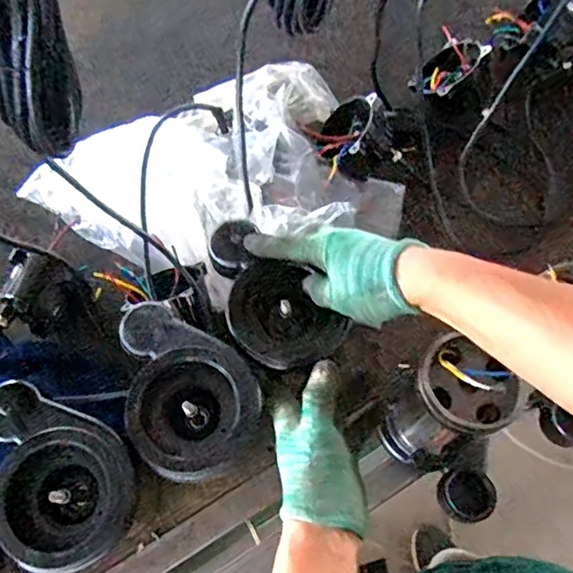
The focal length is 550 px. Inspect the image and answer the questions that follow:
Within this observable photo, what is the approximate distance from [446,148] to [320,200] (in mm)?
197

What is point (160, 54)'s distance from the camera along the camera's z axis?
86.9 cm

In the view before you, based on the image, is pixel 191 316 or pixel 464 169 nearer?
pixel 191 316

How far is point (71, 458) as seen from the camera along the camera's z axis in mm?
467

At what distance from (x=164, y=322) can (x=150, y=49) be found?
549 mm

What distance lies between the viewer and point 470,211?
2.548 feet

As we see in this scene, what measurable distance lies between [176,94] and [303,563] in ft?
2.432

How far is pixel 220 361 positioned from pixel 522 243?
19.68 inches

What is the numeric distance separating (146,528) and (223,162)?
435 mm

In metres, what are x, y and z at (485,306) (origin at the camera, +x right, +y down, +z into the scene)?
(0.141, 0.015, 0.394)

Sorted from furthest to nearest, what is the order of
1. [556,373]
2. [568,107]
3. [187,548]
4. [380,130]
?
1. [568,107]
2. [380,130]
3. [187,548]
4. [556,373]

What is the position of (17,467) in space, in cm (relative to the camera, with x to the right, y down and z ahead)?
(-22.4, 15.1, 44.0)

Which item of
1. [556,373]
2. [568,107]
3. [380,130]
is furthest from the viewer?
[568,107]

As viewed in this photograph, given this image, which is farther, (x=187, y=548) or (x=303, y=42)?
(x=303, y=42)

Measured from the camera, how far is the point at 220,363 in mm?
488

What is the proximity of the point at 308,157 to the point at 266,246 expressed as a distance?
26.3cm

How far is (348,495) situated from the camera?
41.5 centimetres

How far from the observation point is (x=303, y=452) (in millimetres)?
412

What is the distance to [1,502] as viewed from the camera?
42.7 centimetres

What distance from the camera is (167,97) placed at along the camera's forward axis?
2.913 feet

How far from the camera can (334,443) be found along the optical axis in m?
0.417

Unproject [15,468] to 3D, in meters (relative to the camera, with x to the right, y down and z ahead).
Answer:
(-0.225, 0.151, 0.439)

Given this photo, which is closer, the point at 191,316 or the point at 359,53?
the point at 191,316
